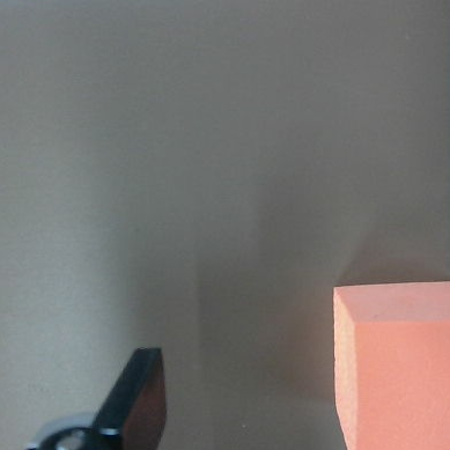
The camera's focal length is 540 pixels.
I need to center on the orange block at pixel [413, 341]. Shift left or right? right
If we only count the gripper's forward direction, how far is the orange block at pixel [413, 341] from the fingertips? 4.2 centimetres
